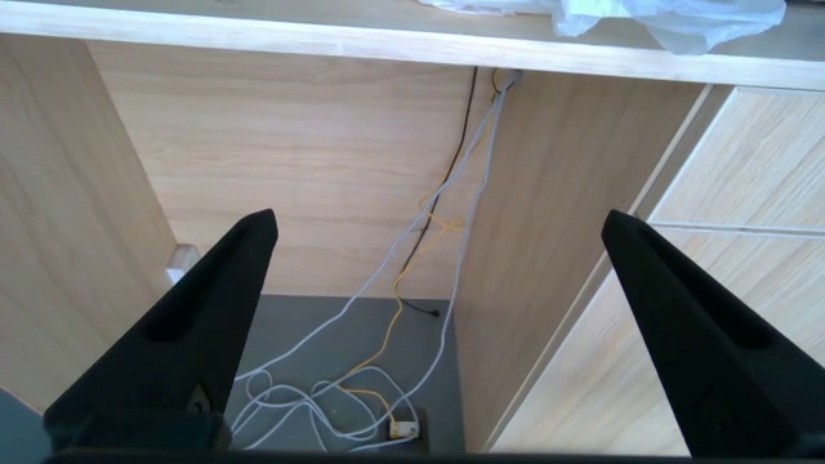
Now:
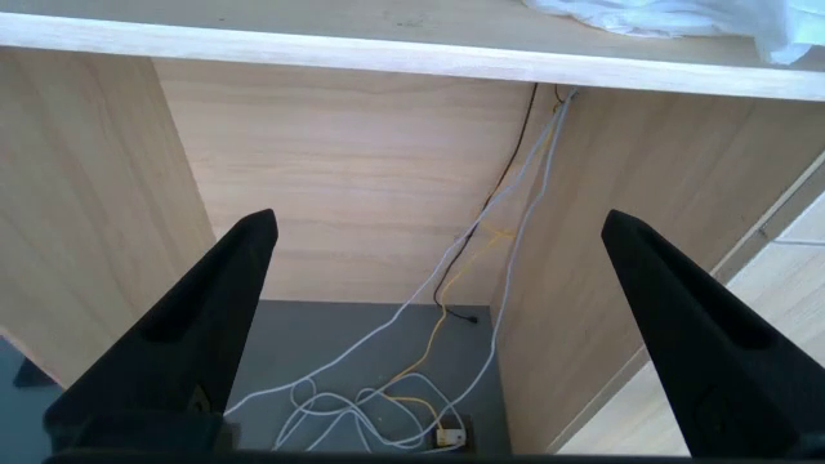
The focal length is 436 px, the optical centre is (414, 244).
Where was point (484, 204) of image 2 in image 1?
[435, 197]
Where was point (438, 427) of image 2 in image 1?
[391, 419]
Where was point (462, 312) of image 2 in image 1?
[423, 306]
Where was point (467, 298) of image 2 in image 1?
[429, 292]
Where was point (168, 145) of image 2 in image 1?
[111, 135]
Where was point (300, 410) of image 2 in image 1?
[255, 402]
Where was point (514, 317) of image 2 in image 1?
[468, 310]
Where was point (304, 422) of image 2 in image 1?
[258, 413]
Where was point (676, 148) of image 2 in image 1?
[581, 135]
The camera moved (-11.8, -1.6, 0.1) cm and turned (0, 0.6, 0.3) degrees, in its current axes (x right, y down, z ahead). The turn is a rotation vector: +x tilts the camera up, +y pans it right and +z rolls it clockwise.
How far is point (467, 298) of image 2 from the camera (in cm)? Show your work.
Match in image 1: (429, 292)
Lens distortion: small
With the camera's turn undone = (429, 292) rotated by (0, -0.6, -0.3) degrees = (425, 292)
Parallax in x = 425 - 467 = -42 px
Pixels from centre = 425 - 414 = 11 px
Depth = (focal length * move right - pixels from centre * move ahead) / parallax = (436 * (-11.8) - 11 * 0.1) / (-42) = (-5144.8 - 1.1) / (-42) = -5145.9 / (-42) = 122.5 cm
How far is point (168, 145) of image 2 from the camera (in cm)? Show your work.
Match in image 1: (111, 135)
Lens distortion: small
With the camera's turn undone = (111, 135) rotated by (0, -0.6, -0.3) degrees = (104, 136)
Parallax in x = 104 - 168 = -64 px
Pixels from centre = 104 - 414 = -310 px
Depth = (focal length * move right - pixels from centre * move ahead) / parallax = (436 * (-11.8) - (-310) * 0.1) / (-64) = (-5144.8 - (-31)) / (-64) = -5113.8 / (-64) = 79.9 cm
